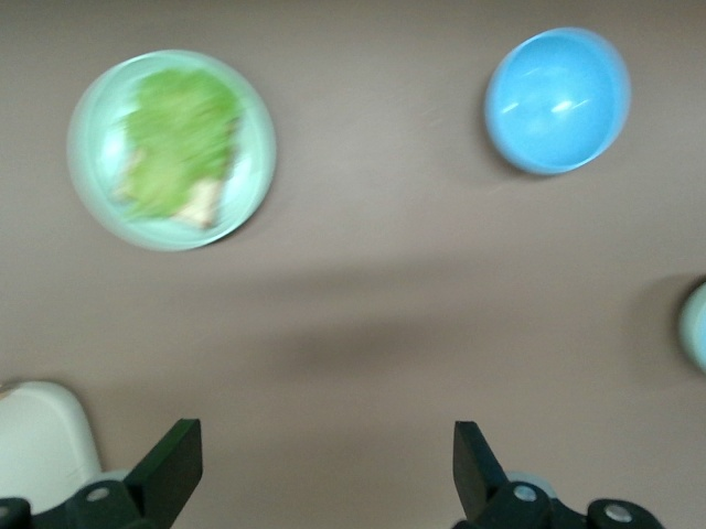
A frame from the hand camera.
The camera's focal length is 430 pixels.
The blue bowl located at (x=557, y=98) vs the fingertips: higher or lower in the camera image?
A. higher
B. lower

A

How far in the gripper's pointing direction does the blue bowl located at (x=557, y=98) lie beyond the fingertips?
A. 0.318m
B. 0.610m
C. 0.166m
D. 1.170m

A

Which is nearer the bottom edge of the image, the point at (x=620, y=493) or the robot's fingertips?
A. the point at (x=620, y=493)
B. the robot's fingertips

A

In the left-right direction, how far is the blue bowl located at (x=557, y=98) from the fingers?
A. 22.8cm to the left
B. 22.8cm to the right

B

